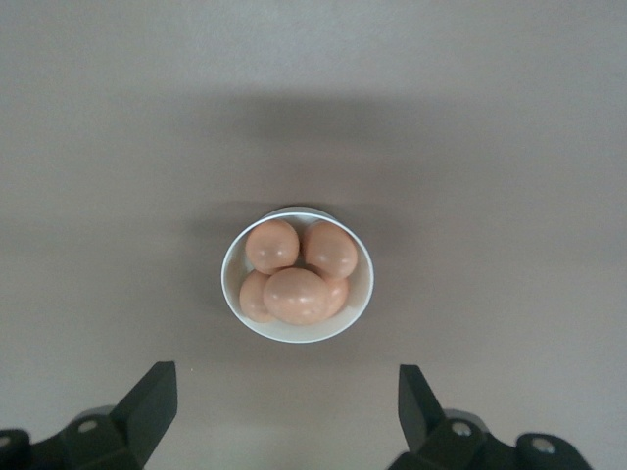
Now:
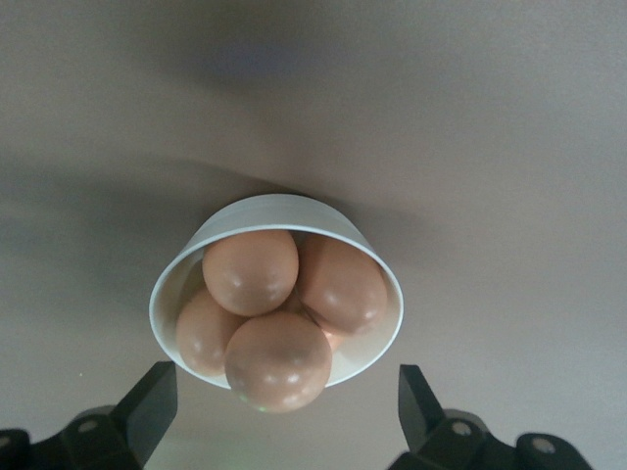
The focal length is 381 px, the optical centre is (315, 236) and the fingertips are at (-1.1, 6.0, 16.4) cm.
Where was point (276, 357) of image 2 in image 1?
[291, 289]
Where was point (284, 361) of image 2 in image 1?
[296, 290]
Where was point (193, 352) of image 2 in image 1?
[251, 309]
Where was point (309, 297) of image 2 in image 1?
[309, 258]
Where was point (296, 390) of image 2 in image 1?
[308, 307]
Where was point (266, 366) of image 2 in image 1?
[287, 294]
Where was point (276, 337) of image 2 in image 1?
[290, 278]
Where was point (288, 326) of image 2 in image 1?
[297, 273]
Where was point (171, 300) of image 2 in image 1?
[235, 283]
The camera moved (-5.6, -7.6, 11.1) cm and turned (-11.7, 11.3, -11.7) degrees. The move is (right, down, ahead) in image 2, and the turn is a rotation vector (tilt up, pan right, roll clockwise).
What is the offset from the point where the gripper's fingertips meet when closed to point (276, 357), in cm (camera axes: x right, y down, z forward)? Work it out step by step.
In image 1: (291, 289)
Lens distortion: small
Corrected for the turn = (291, 289) rotated by (11.7, -11.3, 11.7) degrees = (212, 198)
Parallax in y = 198 - 357 = -159 px
Pixels from centre = 198 - 236 = -38 px
Depth = (focal length × move down - pixels from centre × move ahead) / parallax = (381 × (-7.6) - (-38) × 11.1) / (-159) = (-2895.6 - (-421.8)) / (-159) = -2473.8 / (-159) = 15.6 cm
Right of the camera = (x - centre x) × depth / focal length = (276 - 315) × 15.6 / 381 = -1.6 cm
Down from the camera = (y - centre y) × depth / focal length = (357 - 236) × 15.6 / 381 = 5.0 cm
Offset = (right, down, depth) - fingertips = (-1.6, 5.0, 15.6) - (-1.1, 6.0, 16.4) = (-0.5, -1.0, -0.8) cm
Between the fingers? maybe
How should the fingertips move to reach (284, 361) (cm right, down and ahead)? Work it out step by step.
In image 1: (296, 290)
Lens distortion: small
Corrected for the turn = (296, 290) rotated by (11.7, -11.3, 11.7) degrees = (217, 200)
Parallax in y = 200 - 361 = -161 px
Pixels from centre = 200 - 236 = -36 px
Depth = (focal length × move down - pixels from centre × move ahead) / parallax = (381 × (-7.6) - (-36) × 11.1) / (-161) = (-2895.6 - (-399.6)) / (-161) = -2496 / (-161) = 15.5 cm
Right of the camera = (x - centre x) × depth / focal length = (284 - 315) × 15.5 / 381 = -1.3 cm
Down from the camera = (y - centre y) × depth / focal length = (361 - 236) × 15.5 / 381 = 5.1 cm
Offset = (right, down, depth) - fingertips = (-1.3, 5.1, 15.5) - (-1.1, 6.0, 16.4) = (-0.2, -0.9, -0.9) cm
Between the fingers? yes
